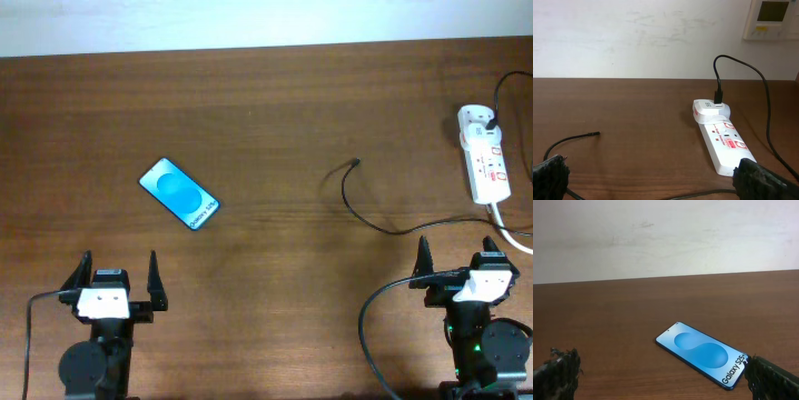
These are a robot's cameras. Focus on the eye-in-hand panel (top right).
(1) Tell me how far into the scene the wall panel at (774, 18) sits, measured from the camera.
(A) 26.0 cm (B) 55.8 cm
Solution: (B) 55.8 cm
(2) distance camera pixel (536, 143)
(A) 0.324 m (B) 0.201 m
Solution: (A) 0.324 m
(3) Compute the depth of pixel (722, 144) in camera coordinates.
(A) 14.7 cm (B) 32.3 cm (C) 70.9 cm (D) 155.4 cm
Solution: (B) 32.3 cm
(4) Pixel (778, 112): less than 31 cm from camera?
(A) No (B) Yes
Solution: (A) No
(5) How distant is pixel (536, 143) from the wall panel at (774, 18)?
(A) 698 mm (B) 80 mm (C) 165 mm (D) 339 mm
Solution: (A) 698 mm
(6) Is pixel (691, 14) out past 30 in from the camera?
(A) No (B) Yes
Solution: (A) No
